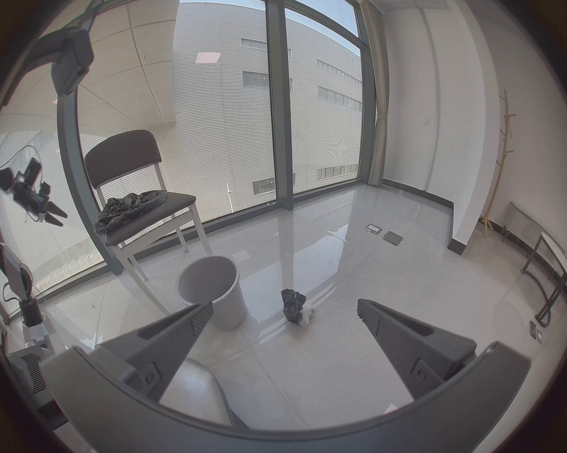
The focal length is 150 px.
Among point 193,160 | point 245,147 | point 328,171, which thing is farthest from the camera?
point 328,171

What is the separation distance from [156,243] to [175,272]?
340 millimetres

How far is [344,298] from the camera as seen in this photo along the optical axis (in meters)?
0.619

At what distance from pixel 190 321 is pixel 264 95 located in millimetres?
1453

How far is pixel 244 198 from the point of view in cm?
128.3

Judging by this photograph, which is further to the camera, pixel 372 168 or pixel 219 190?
pixel 372 168

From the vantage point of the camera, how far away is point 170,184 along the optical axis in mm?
895

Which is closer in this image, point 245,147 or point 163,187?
point 163,187

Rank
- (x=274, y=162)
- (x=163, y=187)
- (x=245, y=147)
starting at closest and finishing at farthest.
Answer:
(x=163, y=187), (x=245, y=147), (x=274, y=162)

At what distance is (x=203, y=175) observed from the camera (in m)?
1.013

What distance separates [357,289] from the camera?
2.144ft

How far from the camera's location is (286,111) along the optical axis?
976 millimetres

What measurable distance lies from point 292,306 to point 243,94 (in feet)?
4.540

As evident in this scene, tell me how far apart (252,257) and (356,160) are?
6.675ft

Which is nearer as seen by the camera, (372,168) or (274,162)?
(274,162)

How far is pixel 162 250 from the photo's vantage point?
944 millimetres

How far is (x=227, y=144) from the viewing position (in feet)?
3.331

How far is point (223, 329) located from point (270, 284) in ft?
0.985

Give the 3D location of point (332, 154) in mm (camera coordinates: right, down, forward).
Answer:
(586, -858, 1669)

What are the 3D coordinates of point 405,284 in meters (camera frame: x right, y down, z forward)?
(0.635, 0.301, 0.626)

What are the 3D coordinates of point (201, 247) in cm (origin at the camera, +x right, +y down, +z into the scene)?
(-56.9, 14.6, 97.3)

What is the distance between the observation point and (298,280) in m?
0.731

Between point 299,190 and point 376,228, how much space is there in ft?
2.821
